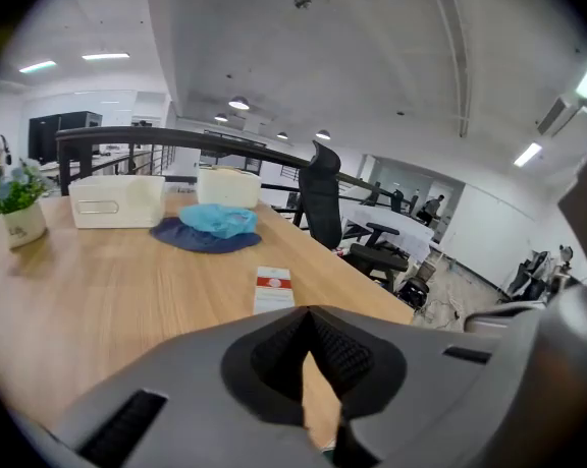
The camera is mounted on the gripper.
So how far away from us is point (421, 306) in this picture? 44.8 inches
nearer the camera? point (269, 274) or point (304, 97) point (269, 274)
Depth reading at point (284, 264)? 12.8 inches
